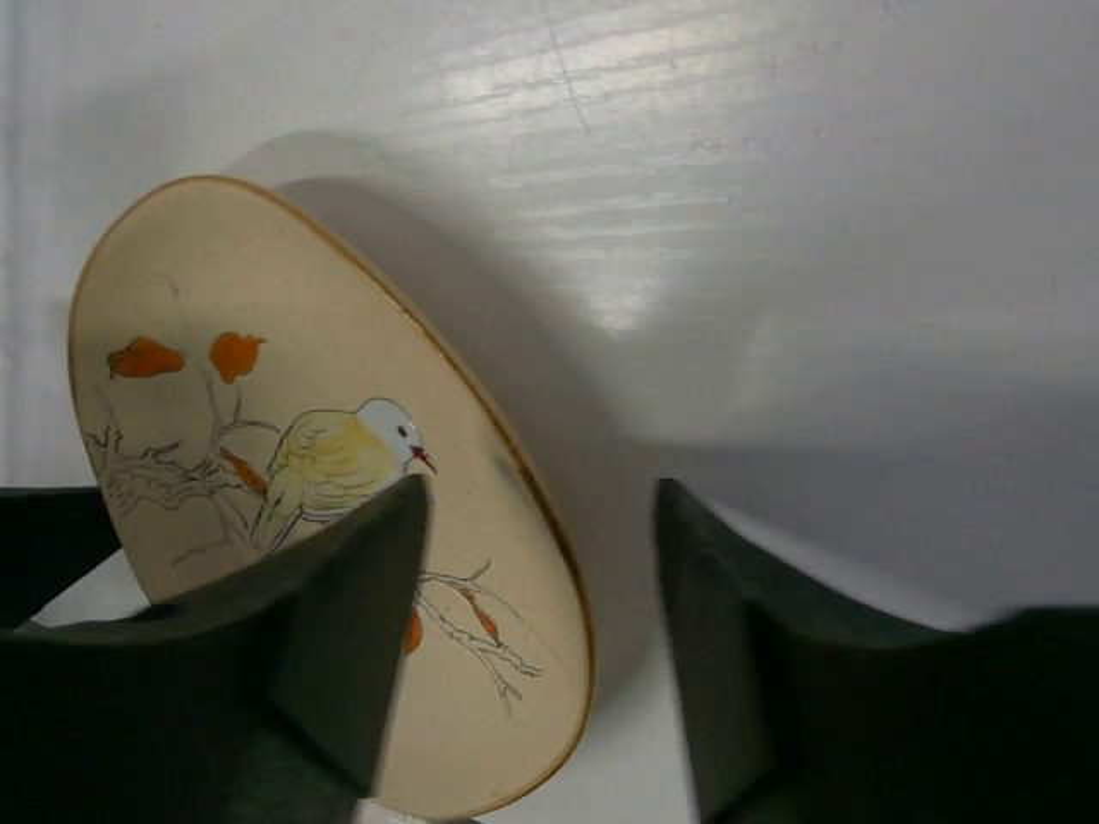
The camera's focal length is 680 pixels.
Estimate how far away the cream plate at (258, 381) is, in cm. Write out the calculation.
True size ≈ 19.2 cm
Opposite edges: (93, 252), (565, 758)
Size in the image = √((565 - 93)² + (758 - 252)²) = 692 px
Distance = focal length · true size / size in the image = 680 · 19.2 / 692 = 18.9 cm
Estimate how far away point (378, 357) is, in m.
0.16
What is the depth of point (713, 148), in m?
0.13
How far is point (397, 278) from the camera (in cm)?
17.5
